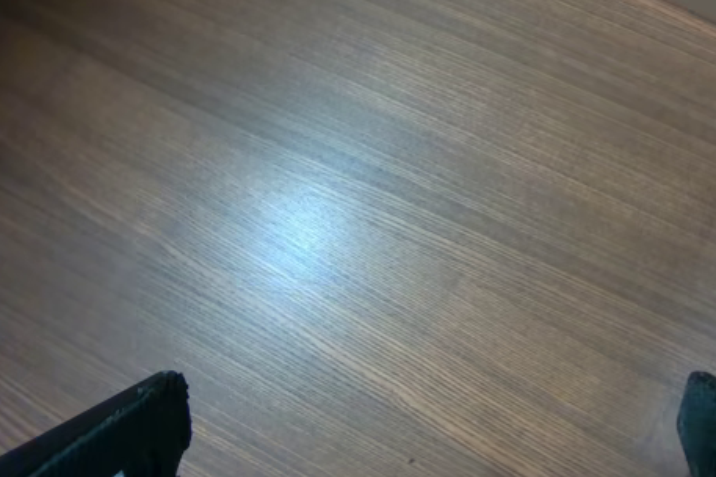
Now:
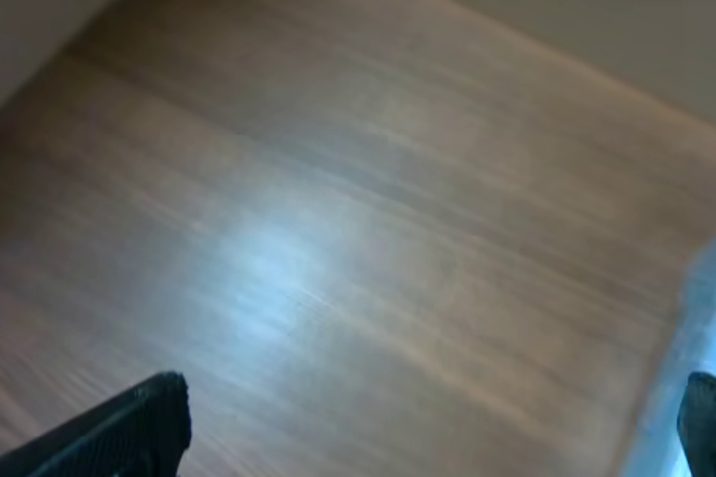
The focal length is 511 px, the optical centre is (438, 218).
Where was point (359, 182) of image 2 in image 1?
[339, 166]
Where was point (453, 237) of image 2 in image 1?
[458, 239]
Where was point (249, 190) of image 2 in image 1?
[203, 180]
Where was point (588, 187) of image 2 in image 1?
[642, 167]
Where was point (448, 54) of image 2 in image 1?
out of view
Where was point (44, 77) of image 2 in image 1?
out of view
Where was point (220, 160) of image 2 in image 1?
[167, 141]
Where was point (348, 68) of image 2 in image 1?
[327, 10]
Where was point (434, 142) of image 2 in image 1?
[437, 108]
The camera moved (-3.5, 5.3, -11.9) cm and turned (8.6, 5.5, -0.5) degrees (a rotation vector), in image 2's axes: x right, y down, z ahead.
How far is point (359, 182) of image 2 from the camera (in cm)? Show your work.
Same point in image 1: (339, 166)
Lens distortion: small
Without the rotation = (339, 166) rotated by (-8.6, -5.5, 0.5) degrees = (288, 242)
Shift in x = 288 - 359 = -71 px
Pixels from centre = 288 - 438 = -150 px
Depth = (focal length * move right - pixels from centre * move ahead) / shift = (511 * (-3.5) - (-150) * (-11.9)) / (-71) = (-1788.5 - 1785) / (-71) = -3573.5 / (-71) = 50.3 cm
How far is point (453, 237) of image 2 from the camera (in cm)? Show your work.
Same point in image 1: (458, 239)
Lens distortion: small
Without the rotation = (458, 239) rotated by (-8.6, -5.5, 0.5) degrees = (408, 317)
Shift in y = 317 - 237 = 80 px
Pixels from centre = 317 - 218 = 99 px
Depth = (focal length * move down - pixels from centre * move ahead) / shift = (511 * 5.3 - 99 * (-11.9)) / 80 = (2708.3 - (-1178.1)) / 80 = 3886.4 / 80 = 48.6 cm
